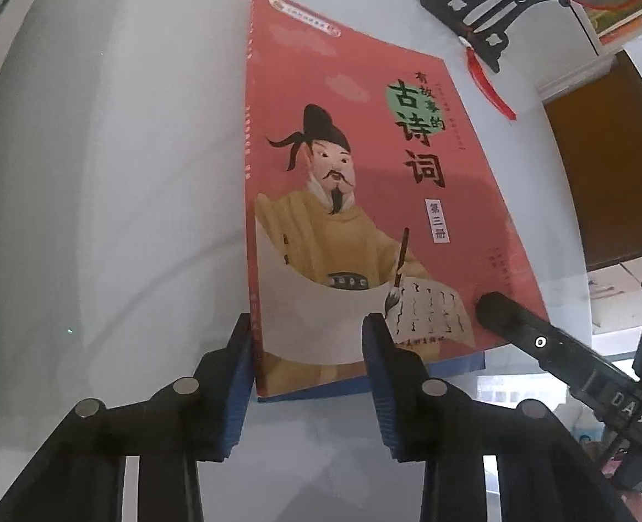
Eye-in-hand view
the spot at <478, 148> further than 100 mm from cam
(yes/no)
Yes
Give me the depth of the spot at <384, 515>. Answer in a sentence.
The spot at <384, 515> lies at roughly 147 mm from the camera.
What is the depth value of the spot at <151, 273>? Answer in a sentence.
Looking through the camera, the spot at <151, 273> is about 116 mm away.
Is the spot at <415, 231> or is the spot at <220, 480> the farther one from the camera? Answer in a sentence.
Checking the spot at <415, 231> against the spot at <220, 480>, the farther from the camera turns out to be the spot at <415, 231>.
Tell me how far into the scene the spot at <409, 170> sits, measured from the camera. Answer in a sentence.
The picture puts the spot at <409, 170> at a depth of 179 mm.
